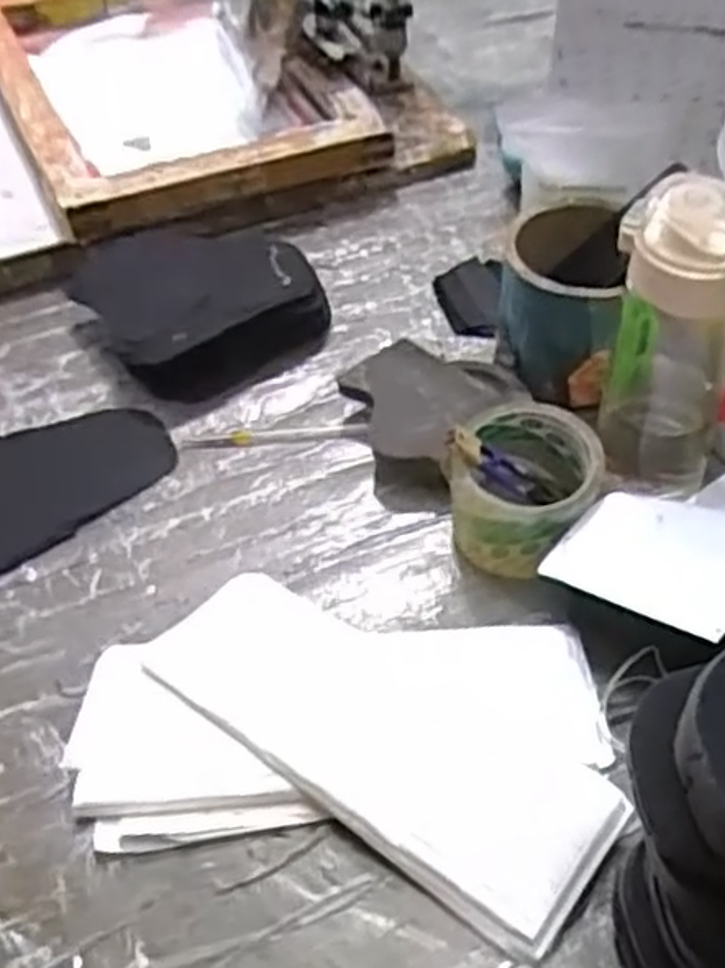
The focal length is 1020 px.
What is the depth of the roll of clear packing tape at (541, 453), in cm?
62.8
